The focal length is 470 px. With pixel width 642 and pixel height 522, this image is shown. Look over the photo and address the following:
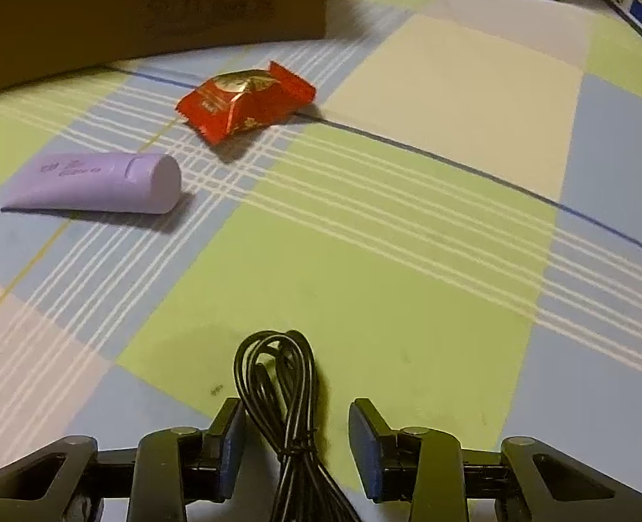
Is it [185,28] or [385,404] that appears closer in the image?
[385,404]

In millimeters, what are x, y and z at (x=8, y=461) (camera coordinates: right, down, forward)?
(-123, 78, 150)

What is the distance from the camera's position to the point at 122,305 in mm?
196

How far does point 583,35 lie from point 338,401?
0.409 metres

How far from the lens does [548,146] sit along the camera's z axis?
26.6cm

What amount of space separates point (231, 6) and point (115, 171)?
0.164 meters

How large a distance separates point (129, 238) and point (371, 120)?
15.0 centimetres

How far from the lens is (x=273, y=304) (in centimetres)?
19.8

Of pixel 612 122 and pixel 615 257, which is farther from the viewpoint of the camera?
pixel 612 122

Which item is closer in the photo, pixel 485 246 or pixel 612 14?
pixel 485 246

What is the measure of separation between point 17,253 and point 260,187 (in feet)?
0.431

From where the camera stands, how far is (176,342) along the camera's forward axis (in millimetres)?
186

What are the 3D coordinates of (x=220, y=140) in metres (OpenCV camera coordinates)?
(-0.052, -0.063, 0.244)

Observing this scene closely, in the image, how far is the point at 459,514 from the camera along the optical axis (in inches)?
2.56

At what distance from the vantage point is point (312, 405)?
0.147 meters

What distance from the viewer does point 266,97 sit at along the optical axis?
0.848ft

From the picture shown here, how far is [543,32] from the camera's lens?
0.361 metres

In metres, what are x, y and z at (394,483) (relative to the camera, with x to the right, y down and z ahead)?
(0.016, 0.048, 0.096)

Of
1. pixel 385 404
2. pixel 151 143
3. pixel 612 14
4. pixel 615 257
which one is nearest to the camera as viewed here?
pixel 385 404

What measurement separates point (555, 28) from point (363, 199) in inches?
11.93

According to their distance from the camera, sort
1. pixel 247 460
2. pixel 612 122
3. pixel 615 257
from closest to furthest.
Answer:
pixel 247 460
pixel 615 257
pixel 612 122

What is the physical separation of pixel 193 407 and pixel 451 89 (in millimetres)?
248

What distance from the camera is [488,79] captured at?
30.6cm
